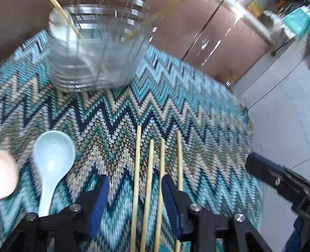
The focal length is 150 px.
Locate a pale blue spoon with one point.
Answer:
[51, 161]

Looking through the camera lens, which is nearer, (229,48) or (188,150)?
(188,150)

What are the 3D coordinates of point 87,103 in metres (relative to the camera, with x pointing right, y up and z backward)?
(-0.097, 0.034, -0.206)

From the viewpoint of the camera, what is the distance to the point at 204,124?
295mm

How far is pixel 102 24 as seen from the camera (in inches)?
5.71

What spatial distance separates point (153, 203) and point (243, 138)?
0.288 meters

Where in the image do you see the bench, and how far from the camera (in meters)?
(113, 120), 0.211 meters

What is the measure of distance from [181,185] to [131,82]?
19.1 cm

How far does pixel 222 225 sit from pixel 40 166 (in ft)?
0.580

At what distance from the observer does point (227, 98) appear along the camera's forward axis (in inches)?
16.21

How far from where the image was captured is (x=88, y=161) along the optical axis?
0.165 meters

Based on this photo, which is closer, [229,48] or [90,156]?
[90,156]

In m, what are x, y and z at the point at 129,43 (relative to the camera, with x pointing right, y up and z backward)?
(-0.030, 0.108, -0.180)

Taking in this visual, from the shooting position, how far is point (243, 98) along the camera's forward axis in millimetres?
977

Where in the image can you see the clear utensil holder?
(97,52)

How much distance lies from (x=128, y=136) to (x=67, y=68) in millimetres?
126

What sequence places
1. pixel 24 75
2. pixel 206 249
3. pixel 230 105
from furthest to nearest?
1. pixel 230 105
2. pixel 24 75
3. pixel 206 249

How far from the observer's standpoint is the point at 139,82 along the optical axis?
0.278m

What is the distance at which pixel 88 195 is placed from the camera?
0.269 ft

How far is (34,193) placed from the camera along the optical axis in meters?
0.115
